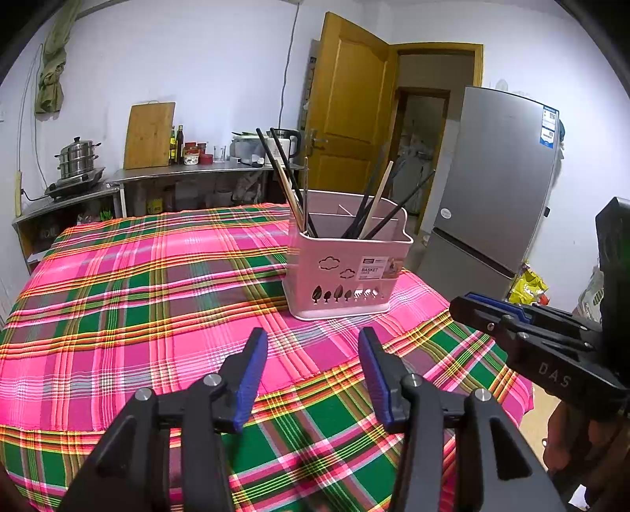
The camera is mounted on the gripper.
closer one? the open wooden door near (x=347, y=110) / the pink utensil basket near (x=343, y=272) the pink utensil basket
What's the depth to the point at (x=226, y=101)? 50.8in
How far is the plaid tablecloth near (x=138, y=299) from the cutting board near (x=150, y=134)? 56.1in
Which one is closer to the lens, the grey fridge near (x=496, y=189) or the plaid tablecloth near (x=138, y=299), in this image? the plaid tablecloth
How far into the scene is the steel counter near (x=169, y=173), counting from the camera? 39.2in
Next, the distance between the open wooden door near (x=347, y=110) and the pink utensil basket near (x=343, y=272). 65.2in
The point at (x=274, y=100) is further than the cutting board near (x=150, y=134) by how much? 14.9in
